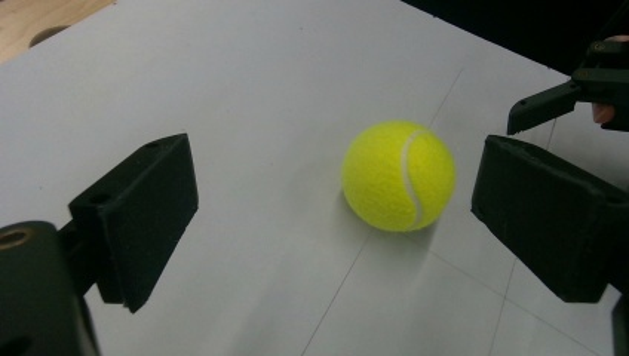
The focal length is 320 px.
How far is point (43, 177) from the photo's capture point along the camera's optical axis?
0.201m

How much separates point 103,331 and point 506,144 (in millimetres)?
199

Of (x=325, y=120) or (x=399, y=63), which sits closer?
(x=325, y=120)

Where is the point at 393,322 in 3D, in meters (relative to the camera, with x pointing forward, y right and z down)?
(0.187, 0.046, 0.084)

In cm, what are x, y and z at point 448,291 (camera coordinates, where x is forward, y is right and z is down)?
(20.1, 8.4, 7.1)

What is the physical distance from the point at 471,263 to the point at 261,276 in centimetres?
13.6

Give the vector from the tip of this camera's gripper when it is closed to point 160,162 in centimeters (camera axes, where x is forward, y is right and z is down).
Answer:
(-2.9, -4.3, 0.1)

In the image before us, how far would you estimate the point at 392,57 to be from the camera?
30.5cm

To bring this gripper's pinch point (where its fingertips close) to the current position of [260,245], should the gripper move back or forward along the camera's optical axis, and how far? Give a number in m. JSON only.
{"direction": "forward", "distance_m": 0.091}

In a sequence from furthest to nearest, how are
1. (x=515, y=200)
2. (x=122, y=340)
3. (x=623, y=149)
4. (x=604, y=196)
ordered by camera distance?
1. (x=623, y=149)
2. (x=122, y=340)
3. (x=515, y=200)
4. (x=604, y=196)

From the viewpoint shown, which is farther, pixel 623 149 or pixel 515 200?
pixel 623 149

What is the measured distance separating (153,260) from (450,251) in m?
0.190

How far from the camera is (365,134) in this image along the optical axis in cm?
18.5

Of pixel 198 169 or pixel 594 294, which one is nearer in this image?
pixel 594 294

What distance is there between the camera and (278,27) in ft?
1.001

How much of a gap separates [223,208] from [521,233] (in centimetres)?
16.9

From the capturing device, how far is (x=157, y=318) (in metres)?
0.171

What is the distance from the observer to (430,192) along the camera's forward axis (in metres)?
0.168

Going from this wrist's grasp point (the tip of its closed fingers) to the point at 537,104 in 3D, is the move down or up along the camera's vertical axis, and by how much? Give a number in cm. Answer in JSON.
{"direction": "up", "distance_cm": 4.1}

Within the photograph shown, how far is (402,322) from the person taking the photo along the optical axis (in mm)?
187

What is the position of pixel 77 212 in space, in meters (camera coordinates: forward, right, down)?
(0.062, -0.046, 0.007)

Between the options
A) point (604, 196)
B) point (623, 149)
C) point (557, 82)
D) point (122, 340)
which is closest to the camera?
point (604, 196)

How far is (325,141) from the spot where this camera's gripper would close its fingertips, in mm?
139

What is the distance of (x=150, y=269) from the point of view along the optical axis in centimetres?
7.5

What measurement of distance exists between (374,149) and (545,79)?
0.259 meters

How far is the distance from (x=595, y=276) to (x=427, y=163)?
10.6 centimetres

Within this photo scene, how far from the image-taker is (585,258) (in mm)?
64
